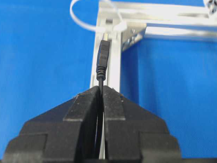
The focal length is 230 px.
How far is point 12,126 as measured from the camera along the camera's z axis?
22.5 cm

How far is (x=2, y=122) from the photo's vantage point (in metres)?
0.226

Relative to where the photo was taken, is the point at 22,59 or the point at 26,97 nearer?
the point at 26,97

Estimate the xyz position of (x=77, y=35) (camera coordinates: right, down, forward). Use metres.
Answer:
(-0.040, -0.059, 0.289)

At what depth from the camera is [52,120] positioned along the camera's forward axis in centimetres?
8.4

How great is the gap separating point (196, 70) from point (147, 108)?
0.258ft

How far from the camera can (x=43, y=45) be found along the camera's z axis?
27.9 cm

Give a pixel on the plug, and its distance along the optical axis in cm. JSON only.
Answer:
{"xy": [103, 54], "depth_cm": 17.1}

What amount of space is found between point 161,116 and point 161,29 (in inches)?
4.15

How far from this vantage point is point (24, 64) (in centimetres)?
26.4

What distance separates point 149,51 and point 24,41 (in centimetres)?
15.5

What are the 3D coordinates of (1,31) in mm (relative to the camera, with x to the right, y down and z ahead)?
(-137, -65, 290)

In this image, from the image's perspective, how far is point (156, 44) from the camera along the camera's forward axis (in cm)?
28.4

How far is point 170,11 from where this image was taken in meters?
0.271

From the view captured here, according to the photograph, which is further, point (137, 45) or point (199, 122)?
point (137, 45)

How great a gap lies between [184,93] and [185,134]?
0.047 meters

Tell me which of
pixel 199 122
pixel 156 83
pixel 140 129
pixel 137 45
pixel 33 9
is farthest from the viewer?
pixel 33 9

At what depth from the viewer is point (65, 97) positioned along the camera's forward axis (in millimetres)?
243
